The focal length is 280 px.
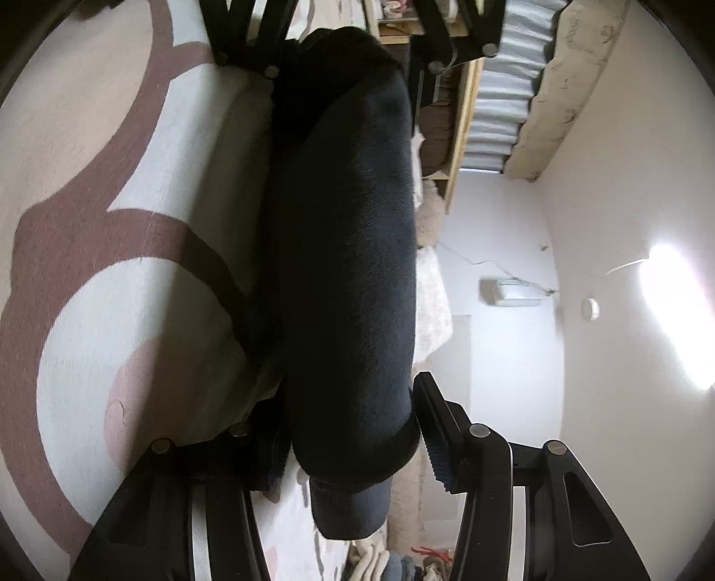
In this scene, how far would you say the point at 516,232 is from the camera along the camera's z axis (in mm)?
1278

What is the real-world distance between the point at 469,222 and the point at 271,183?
143.1 cm

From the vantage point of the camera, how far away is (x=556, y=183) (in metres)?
1.092

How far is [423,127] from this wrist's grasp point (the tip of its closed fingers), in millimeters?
954

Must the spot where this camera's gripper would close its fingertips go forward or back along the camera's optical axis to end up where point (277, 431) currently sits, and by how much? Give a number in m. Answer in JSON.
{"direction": "back", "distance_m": 0.049}

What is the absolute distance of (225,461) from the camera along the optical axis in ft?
0.204

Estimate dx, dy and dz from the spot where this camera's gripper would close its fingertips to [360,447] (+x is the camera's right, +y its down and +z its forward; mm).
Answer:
(0, 5, -55)

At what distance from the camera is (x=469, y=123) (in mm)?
716

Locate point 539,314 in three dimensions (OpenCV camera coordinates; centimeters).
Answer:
(93.4, 4.5, 120.0)

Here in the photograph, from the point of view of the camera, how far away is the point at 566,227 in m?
1.085

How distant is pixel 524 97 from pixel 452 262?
907mm

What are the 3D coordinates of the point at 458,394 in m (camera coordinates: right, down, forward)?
(0.482, 0.424, 1.206)

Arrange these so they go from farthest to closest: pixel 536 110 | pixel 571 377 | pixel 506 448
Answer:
pixel 571 377
pixel 536 110
pixel 506 448

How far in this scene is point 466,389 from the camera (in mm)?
1206

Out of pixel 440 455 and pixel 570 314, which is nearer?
pixel 440 455

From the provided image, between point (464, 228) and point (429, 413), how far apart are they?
4.701 feet

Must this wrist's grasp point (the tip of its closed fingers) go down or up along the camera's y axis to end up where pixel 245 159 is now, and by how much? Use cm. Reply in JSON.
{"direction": "up", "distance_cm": 9.9}

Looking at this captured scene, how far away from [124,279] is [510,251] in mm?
1519

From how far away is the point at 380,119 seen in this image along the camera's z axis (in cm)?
7.0

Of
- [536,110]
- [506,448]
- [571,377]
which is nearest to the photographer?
[506,448]

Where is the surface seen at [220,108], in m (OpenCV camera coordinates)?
(-0.054, -0.077, 0.078)

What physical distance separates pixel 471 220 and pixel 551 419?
115.6cm

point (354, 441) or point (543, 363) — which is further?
point (543, 363)

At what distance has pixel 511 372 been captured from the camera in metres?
1.187

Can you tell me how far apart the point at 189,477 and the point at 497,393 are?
1395mm

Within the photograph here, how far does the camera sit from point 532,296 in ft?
3.792

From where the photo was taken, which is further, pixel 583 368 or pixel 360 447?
pixel 583 368
